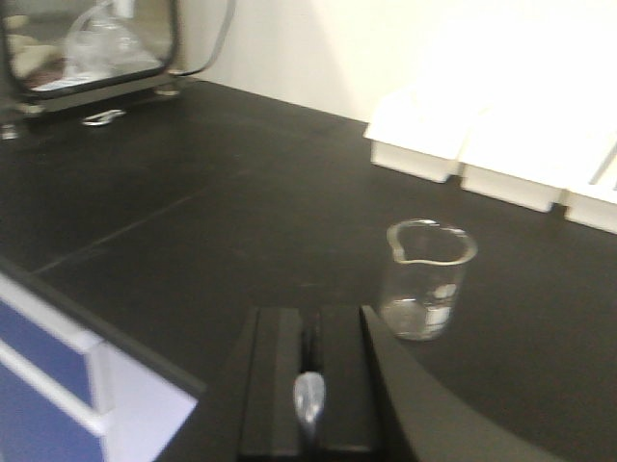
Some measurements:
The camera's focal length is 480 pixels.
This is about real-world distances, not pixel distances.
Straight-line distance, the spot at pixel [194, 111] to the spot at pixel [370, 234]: 58.7 cm.
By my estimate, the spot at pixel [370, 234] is 64.3 cm from the camera.
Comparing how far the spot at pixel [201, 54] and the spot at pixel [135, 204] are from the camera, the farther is the spot at pixel [201, 54].
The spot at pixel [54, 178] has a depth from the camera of 72.1 cm.
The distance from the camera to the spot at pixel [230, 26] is 117.3 cm.
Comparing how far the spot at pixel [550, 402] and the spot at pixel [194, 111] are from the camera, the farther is the spot at pixel [194, 111].
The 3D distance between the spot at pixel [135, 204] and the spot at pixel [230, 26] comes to 67.9 cm.
